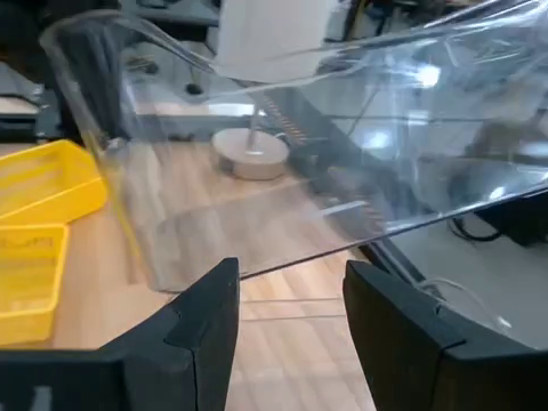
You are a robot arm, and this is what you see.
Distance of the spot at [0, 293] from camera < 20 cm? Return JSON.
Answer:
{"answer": false}
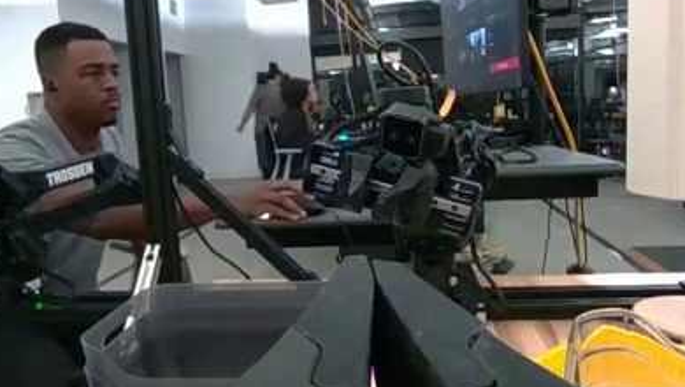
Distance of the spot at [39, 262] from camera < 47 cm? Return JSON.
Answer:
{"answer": false}
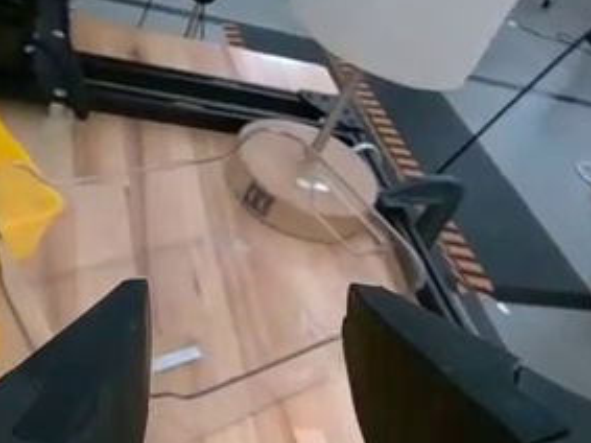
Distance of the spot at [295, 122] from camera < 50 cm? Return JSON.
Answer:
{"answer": false}
